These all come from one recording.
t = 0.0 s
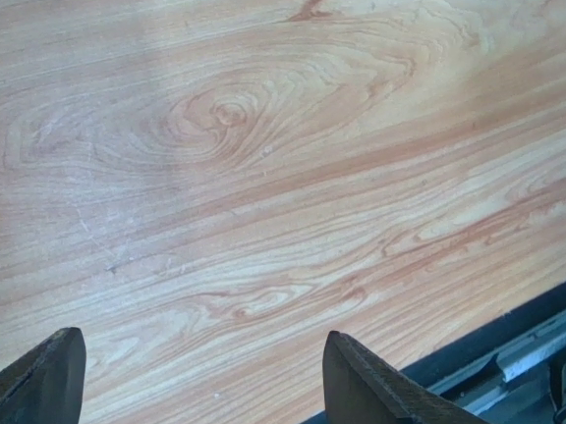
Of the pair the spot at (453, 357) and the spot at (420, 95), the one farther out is the spot at (453, 357).
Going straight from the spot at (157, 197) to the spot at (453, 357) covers 23.8 cm.
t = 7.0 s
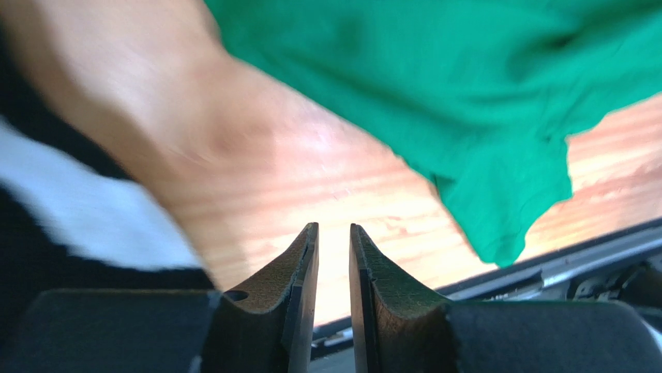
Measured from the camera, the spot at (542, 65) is 23.2 cm away.
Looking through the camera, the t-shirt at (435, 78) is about 21.2 cm away.
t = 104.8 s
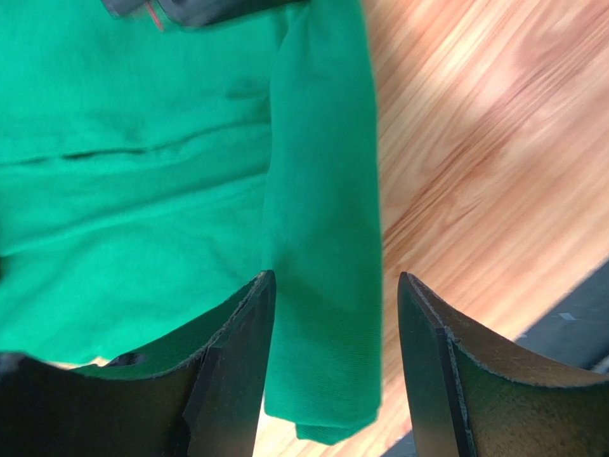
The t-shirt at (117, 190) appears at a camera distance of 21.1 cm.
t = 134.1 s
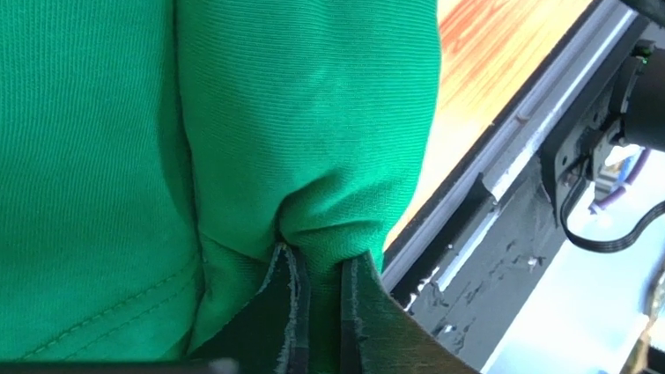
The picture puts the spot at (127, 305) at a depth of 14.7 cm.
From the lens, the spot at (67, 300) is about 13.6 cm away.
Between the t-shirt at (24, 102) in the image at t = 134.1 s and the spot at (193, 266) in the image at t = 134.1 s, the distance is 6.2 cm.
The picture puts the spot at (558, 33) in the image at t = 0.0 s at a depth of 40.8 cm.
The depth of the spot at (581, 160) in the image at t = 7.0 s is 30.1 cm.
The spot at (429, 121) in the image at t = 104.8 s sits 16.7 cm from the camera.
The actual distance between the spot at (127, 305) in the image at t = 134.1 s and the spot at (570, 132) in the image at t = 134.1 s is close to 26.3 cm.
